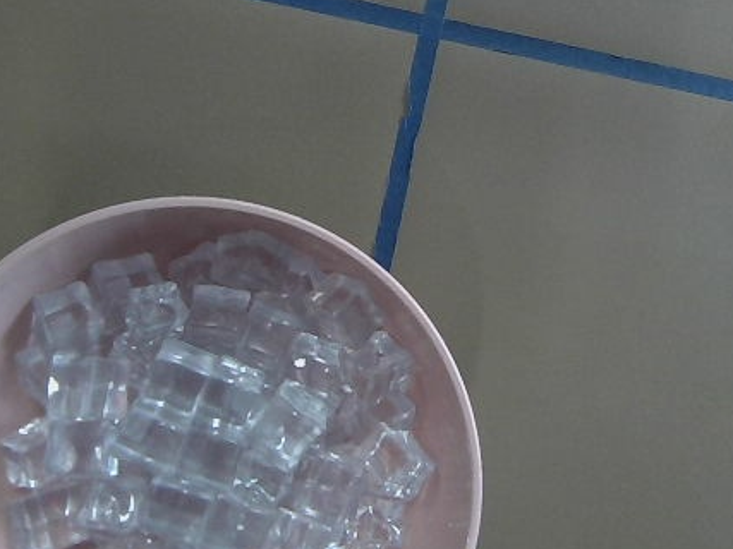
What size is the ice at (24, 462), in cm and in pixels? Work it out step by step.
Physical size: about 2.4 cm
Opposite edges: (23, 426), (25, 488)
Size in pixels = sqrt((25 - 23)^2 + (488 - 426)^2) = 62 px
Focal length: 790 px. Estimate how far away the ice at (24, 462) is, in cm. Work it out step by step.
Distance = focal length * physical size / size in pixels = 790 * 2.4 / 62 = 30.6 cm
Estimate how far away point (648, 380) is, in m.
0.381
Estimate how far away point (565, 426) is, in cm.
37.8
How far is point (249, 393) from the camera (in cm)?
30.6
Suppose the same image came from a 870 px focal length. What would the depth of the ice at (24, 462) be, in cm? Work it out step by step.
Distance = focal length * physical size / size in pixels = 870 * 2.4 / 62 = 33.7 cm
